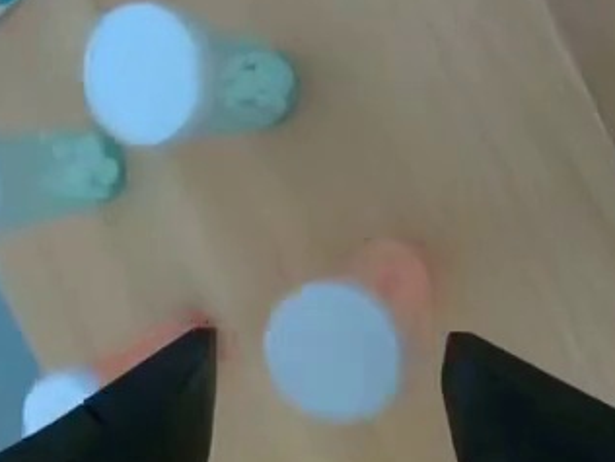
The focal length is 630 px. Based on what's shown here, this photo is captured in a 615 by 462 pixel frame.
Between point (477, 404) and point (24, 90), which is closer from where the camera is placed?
point (477, 404)

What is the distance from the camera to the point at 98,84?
0.401 ft

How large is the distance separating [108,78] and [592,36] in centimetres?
14.3

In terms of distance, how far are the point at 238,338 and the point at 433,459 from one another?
67 millimetres

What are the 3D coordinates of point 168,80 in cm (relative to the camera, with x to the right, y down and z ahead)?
(-2.6, -2.8, 11.8)

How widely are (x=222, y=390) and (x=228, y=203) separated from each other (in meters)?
0.06

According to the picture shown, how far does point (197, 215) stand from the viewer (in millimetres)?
191

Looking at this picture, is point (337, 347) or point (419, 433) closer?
point (337, 347)

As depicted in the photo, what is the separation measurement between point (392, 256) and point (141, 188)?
0.08 m

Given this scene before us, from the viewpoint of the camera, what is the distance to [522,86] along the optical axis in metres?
0.16

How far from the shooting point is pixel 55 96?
199 mm

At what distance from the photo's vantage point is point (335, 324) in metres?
0.12

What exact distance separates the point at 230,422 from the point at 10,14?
149mm

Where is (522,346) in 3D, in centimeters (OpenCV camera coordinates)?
(5.6, 3.0, 16.8)

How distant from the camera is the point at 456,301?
0.563ft

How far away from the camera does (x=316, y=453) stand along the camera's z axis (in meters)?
0.19

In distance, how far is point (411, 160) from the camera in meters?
0.17

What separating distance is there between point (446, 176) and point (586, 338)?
5.4 cm

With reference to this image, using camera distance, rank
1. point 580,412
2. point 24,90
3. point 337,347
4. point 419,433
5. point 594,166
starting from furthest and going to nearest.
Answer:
point 24,90
point 419,433
point 594,166
point 337,347
point 580,412

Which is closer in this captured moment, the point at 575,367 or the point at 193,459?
the point at 193,459

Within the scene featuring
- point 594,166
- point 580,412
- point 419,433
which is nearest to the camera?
point 580,412

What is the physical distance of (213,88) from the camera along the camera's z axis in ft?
0.40

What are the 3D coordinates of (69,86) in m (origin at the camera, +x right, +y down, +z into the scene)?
(-0.076, -0.045, 0.197)
